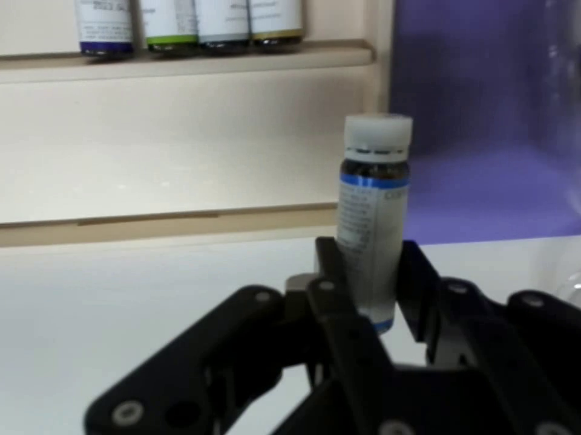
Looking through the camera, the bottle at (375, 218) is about 15.2cm away.
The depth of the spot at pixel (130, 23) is 21.0cm.
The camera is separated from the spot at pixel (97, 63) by 21.6cm.
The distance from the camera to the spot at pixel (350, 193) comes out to 15.4cm.
